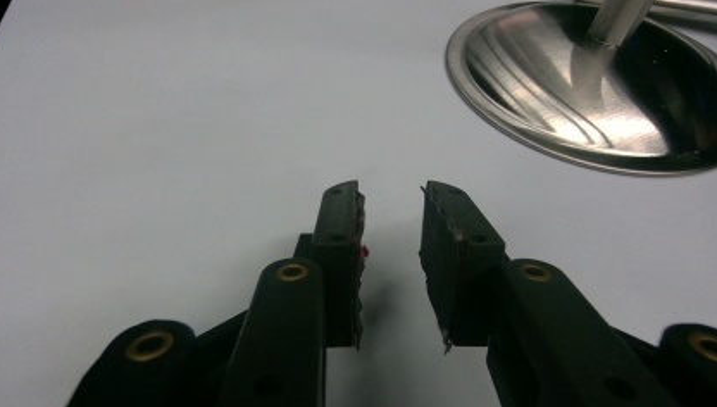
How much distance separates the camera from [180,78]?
19.4cm

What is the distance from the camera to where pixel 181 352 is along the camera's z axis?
0.055 metres

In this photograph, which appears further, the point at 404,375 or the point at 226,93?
the point at 226,93

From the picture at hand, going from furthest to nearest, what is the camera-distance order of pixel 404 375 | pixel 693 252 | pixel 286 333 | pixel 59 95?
pixel 59 95 > pixel 693 252 > pixel 404 375 > pixel 286 333

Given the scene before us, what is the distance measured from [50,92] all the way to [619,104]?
27.5 cm

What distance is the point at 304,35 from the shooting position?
21.9cm

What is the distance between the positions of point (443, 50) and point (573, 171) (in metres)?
0.099

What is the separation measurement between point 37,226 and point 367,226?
0.123 m

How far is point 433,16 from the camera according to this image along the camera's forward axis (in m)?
0.233

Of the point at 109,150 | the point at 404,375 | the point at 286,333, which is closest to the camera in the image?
the point at 286,333

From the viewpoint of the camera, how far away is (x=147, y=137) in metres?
0.167

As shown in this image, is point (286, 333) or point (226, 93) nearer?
point (286, 333)

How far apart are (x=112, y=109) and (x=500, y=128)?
7.21 inches

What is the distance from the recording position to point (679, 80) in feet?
0.578

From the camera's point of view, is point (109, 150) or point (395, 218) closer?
point (395, 218)

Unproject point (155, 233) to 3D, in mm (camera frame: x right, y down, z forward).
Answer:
(-74, 11, 136)

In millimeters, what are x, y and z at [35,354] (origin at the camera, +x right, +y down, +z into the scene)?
(-96, 45, 110)

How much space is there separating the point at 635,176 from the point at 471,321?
0.124 m

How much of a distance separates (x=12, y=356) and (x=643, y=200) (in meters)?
0.220

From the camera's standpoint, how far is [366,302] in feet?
0.393

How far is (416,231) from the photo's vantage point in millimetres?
136

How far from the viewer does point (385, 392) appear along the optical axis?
0.341 feet

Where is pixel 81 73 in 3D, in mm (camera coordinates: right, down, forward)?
(-148, -70, 198)
